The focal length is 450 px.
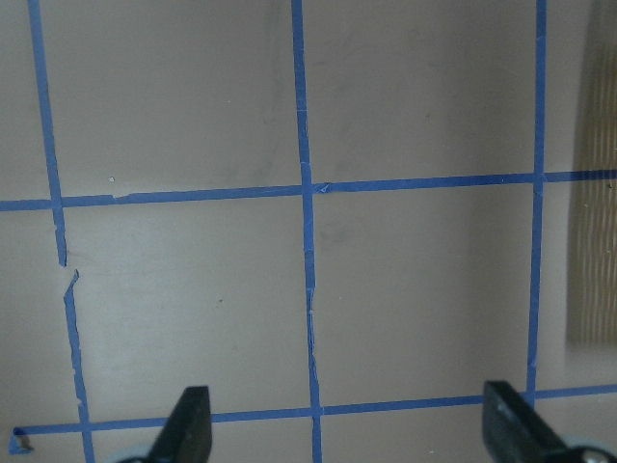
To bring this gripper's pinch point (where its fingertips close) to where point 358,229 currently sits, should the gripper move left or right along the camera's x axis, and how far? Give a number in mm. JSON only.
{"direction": "right", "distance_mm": 34}

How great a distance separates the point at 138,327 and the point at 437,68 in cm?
39.9

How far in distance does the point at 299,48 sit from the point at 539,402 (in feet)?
1.512

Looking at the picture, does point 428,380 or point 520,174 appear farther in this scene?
point 428,380

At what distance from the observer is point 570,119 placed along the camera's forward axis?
451 millimetres

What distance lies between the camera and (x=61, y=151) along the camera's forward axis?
1.409ft

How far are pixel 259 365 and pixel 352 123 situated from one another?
0.881ft

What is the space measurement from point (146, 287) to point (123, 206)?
0.085 m

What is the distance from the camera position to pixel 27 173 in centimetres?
43.1

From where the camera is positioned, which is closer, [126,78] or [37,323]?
[126,78]

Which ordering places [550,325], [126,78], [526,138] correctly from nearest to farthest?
[126,78]
[526,138]
[550,325]

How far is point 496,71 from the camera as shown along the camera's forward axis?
0.440 meters

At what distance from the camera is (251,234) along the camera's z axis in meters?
0.452

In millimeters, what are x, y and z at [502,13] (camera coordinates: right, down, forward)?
(183, -208, 431)

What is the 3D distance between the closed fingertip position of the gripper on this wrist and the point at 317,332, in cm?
31.7

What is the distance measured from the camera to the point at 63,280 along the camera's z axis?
0.449 m

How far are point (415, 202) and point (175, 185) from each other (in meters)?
0.241

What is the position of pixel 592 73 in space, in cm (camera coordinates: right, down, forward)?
(27.9, -15.5, 44.5)

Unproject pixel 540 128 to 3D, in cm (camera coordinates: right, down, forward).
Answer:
(22.9, -10.1, 45.1)

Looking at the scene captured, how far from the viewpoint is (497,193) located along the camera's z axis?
45.9 centimetres

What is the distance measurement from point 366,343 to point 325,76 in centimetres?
27.8

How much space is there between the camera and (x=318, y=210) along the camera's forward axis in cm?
45.2

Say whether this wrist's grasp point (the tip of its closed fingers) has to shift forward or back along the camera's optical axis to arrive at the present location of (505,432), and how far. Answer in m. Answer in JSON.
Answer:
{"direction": "back", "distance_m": 0.031}

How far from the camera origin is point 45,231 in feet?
1.445

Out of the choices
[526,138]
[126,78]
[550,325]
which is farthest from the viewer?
[550,325]

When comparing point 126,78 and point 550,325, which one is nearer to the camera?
point 126,78

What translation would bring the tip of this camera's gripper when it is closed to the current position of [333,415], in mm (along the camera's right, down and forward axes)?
(10, 145, 328)
